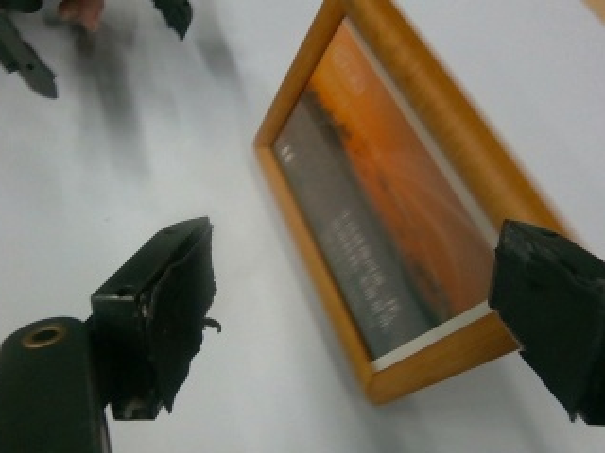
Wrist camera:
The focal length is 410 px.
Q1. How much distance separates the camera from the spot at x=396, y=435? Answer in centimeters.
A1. 20.3 cm.

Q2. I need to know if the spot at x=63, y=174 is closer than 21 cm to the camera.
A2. No.

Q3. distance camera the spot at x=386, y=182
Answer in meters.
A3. 0.181 m.

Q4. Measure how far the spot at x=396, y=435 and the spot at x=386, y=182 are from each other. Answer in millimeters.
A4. 126 mm.

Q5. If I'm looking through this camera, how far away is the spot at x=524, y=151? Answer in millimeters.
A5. 282 mm.

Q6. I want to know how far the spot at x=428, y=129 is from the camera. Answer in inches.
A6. 6.2 in.

